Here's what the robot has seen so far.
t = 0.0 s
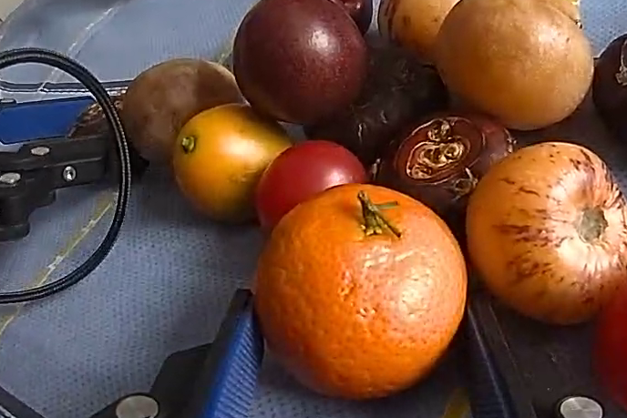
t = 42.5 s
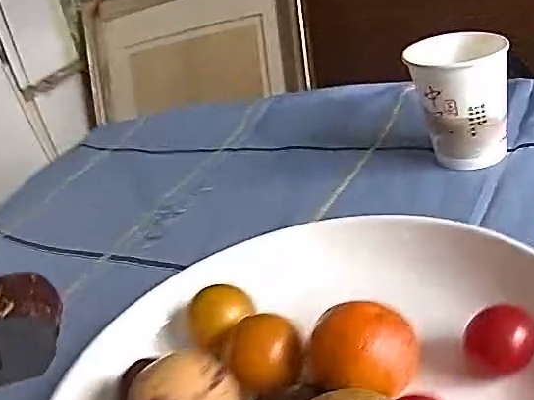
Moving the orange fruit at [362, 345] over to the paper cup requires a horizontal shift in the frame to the right.
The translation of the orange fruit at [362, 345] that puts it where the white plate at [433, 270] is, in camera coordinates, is 3.7 cm right, 3.2 cm up and 6.6 cm forward.
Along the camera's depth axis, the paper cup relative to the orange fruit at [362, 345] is farther.
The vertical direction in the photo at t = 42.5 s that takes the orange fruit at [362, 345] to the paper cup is up.
